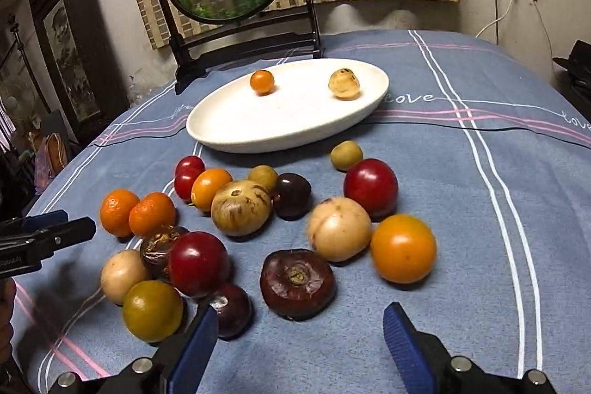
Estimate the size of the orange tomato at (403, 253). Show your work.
Physical span ≈ 3.7 cm
Edges: (403, 214), (403, 283)
Span in the image = 283 − 214 = 69 px
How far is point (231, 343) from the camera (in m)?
0.15
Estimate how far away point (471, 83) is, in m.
0.30
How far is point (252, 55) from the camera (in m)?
0.56
